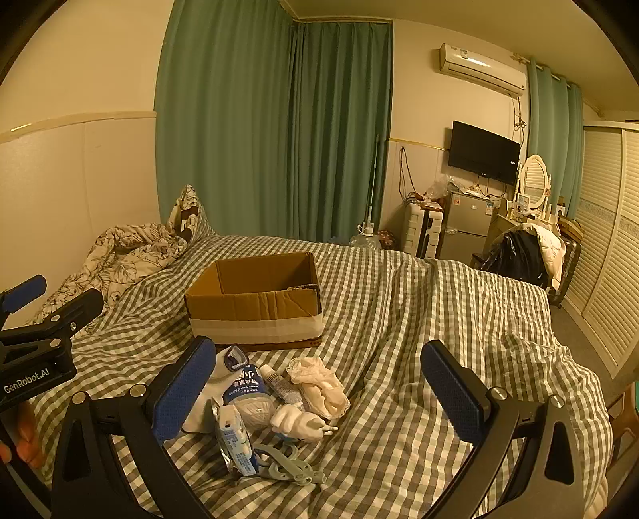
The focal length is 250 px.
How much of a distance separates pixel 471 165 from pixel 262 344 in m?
2.265

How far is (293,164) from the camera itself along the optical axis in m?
2.205

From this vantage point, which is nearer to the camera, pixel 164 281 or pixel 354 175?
pixel 164 281

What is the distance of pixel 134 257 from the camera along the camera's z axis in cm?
53.7

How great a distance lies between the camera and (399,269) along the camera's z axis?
0.626 m

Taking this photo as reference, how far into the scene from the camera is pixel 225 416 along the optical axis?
20.2cm

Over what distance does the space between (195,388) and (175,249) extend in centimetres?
62.8

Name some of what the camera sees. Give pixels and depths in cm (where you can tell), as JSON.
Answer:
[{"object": "cream cloth", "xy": [324, 385], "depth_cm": 30.1}, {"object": "louvred wardrobe", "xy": [607, 248]}, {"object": "white plug adapter", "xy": [300, 425], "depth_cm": 23.9}, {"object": "blue-labelled bottle", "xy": [246, 393], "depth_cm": 26.7}, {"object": "tissue packet", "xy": [236, 443], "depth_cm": 18.2}, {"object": "small tube", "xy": [280, 383], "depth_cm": 31.9}]

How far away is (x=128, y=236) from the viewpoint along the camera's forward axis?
0.583 metres

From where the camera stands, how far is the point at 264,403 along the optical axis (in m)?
0.273

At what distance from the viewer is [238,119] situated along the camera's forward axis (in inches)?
49.52

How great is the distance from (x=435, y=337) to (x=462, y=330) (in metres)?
0.058

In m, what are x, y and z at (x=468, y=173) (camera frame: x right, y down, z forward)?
(1.363, -0.864, 1.831)

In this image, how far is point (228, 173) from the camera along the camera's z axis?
1.319m

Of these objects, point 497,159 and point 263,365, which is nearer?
point 263,365

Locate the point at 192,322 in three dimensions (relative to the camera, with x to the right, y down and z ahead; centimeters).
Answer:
(-20.5, 8.9, 35.5)

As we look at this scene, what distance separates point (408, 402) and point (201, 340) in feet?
0.893
